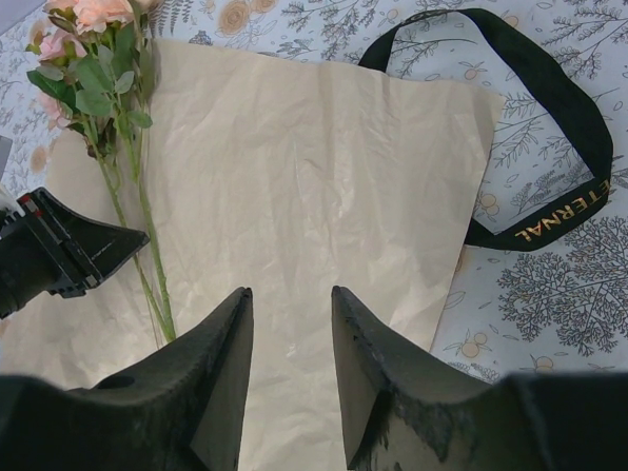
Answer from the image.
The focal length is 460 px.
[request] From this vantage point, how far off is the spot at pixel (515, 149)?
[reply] 32 cm
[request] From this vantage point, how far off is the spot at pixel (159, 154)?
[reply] 49 cm
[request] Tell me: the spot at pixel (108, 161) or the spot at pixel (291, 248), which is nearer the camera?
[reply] The spot at pixel (291, 248)
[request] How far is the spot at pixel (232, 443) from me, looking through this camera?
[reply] 10 cm
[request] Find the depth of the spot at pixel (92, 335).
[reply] 51 cm
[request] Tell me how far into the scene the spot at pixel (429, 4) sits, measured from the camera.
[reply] 37 cm
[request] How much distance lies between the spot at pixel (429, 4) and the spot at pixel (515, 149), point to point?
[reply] 14 cm
